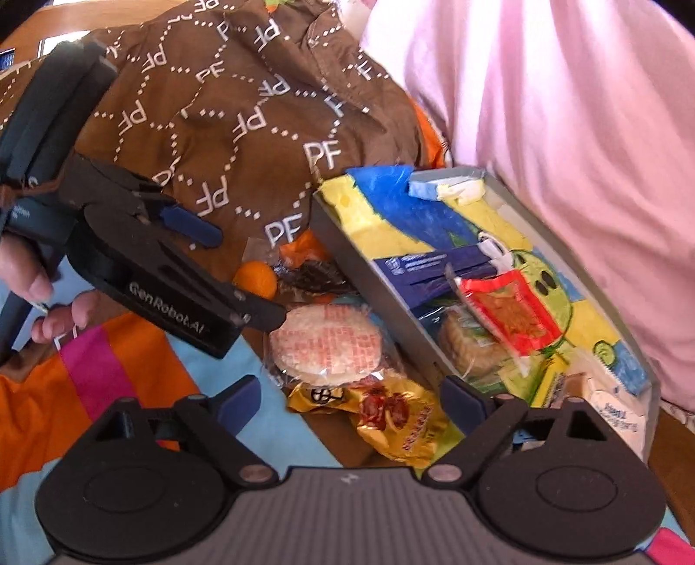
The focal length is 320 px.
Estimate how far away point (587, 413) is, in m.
0.07
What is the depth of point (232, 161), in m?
0.24
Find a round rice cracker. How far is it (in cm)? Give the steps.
Location: (324, 344)
Endpoints: (270, 345), (382, 345)
Size in the image = 382 - 270 = 112 px
Real size ~ 7.1 cm
Distance = focal length * real size / size in the image = 320 * 7.1 / 112 = 20.3 cm
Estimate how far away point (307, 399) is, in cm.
18.3
